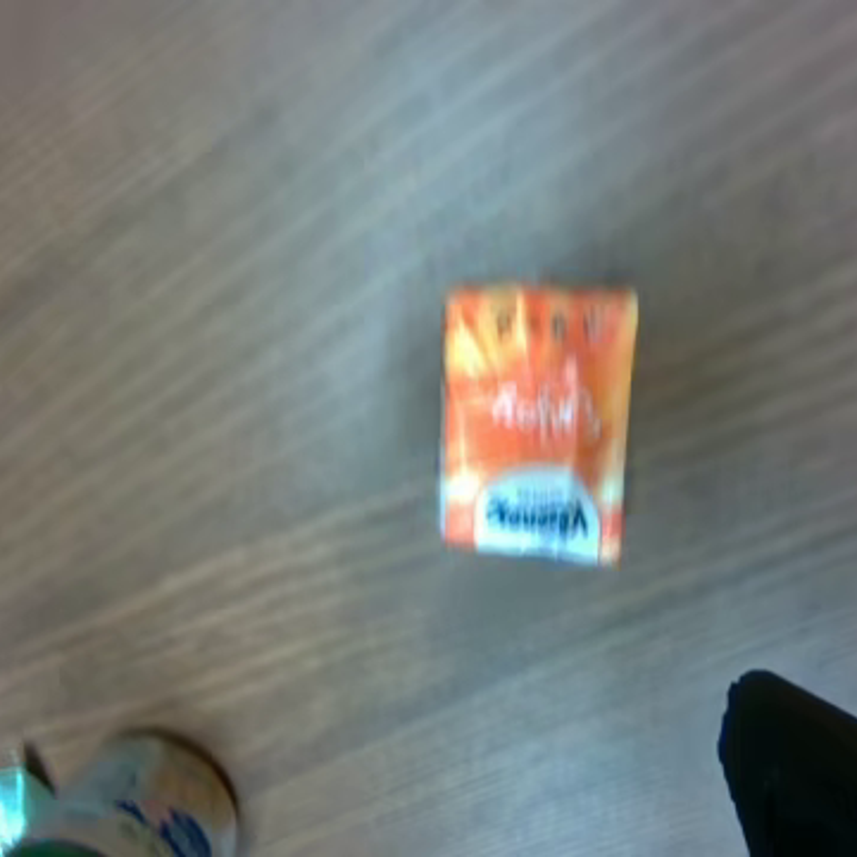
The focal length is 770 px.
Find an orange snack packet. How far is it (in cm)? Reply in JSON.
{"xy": [536, 341], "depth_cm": 20.5}
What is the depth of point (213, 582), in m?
0.27
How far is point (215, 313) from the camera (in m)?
0.25
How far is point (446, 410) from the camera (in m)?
0.22
